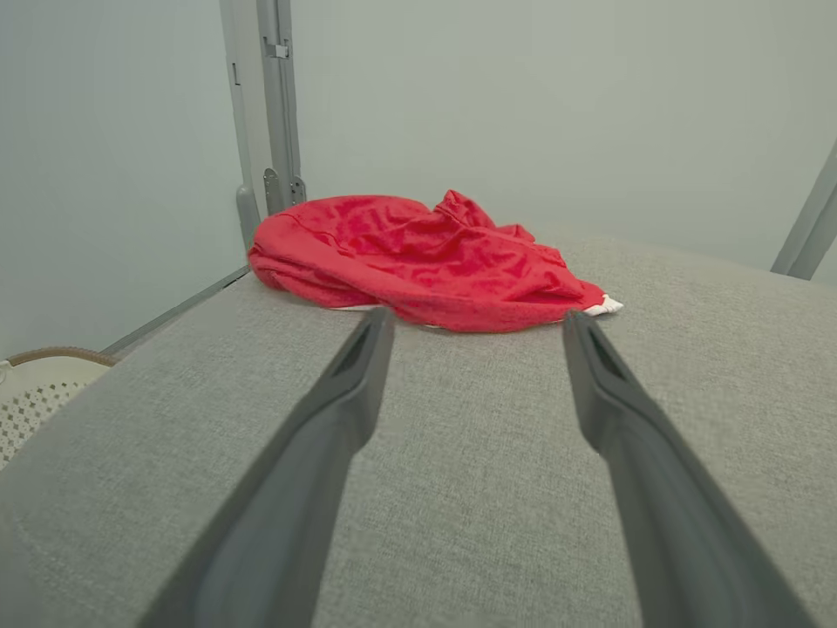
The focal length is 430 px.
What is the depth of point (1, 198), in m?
0.462
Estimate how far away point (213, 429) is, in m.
0.228
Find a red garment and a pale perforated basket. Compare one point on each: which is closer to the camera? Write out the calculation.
Red garment: pixel (484, 273), depth: about 34.6 cm
Pale perforated basket: pixel (8, 389), depth: about 49.8 cm
Compare the depths: 34.6 < 49.8
Closer to the camera: red garment
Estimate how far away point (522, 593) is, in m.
0.179
